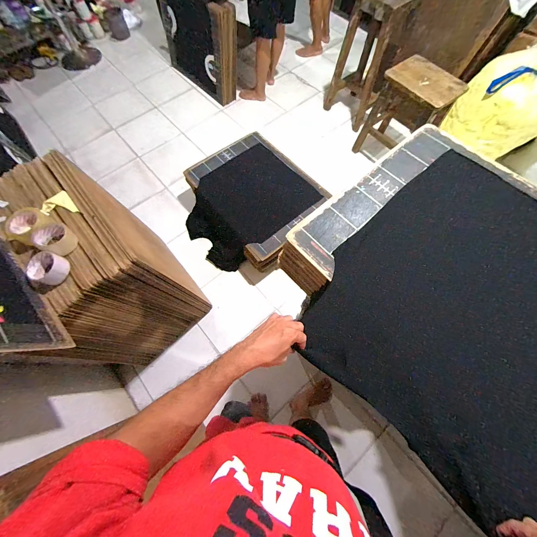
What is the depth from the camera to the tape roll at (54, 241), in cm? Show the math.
Edge pixels: (31, 239), (78, 239)
Actual size across the view ≈ 13.6 cm
Size in pixels = 78 - 31 = 47 px
Focal length ≈ 250 px
Distance from the camera = focal length * actual size / size in pixels = 250 * 13.6 / 47 = 72.3 cm
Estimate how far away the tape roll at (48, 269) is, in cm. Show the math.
Edge pixels: (26, 269), (70, 269)
Actual size across the view ≈ 12.4 cm
Size in pixels = 70 - 26 = 44 px
Distance from the camera = focal length * actual size / size in pixels = 250 * 12.4 / 44 = 70.5 cm
